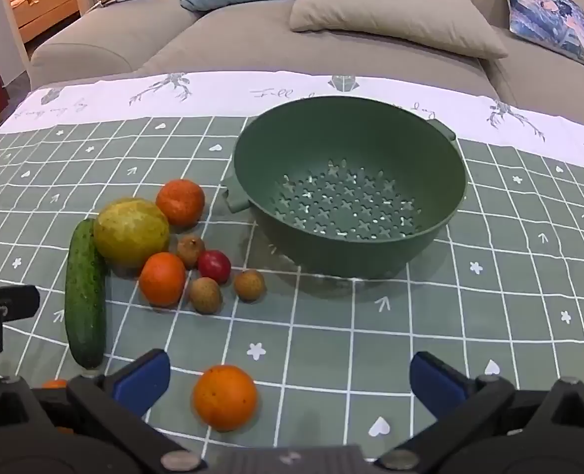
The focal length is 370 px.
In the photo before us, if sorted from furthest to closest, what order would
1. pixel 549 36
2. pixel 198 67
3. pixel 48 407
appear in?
pixel 549 36
pixel 198 67
pixel 48 407

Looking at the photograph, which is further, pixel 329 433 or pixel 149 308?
pixel 149 308

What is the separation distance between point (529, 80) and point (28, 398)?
2.905ft

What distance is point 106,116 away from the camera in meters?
0.517

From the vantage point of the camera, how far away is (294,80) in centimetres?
56.0

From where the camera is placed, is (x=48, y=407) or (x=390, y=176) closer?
(x=48, y=407)

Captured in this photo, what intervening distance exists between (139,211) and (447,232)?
28.7 cm

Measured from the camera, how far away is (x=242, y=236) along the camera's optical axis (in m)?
0.345

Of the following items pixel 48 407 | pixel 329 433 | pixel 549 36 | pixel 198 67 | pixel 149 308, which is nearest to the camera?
pixel 48 407

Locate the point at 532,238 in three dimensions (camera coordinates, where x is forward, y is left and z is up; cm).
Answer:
(34.3, -25.9, 0.3)

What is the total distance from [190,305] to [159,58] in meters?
0.613

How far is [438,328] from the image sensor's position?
0.920ft

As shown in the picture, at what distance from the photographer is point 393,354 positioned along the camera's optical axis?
0.268 metres

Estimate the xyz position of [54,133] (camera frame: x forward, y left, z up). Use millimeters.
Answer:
(501, 383, 176)

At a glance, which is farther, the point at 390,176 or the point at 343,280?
the point at 390,176

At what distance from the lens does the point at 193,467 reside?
0.052 metres

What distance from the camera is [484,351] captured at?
0.266 meters

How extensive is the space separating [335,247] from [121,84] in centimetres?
56.7

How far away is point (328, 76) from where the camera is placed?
0.570m

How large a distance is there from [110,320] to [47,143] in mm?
372

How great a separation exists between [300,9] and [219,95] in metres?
0.322

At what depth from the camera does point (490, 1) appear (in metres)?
0.897

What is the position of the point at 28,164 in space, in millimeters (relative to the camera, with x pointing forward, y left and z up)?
(449, 392, 117)
